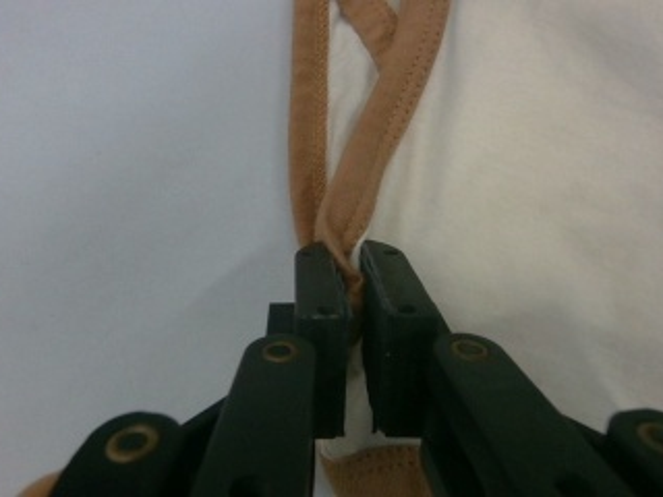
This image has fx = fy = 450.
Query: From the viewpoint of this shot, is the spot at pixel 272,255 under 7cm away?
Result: no
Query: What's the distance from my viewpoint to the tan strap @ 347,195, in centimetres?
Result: 10.3
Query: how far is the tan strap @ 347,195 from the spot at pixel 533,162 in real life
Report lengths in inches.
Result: 2.1
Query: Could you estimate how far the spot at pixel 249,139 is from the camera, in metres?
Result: 0.127
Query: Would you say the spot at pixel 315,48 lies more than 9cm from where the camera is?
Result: yes
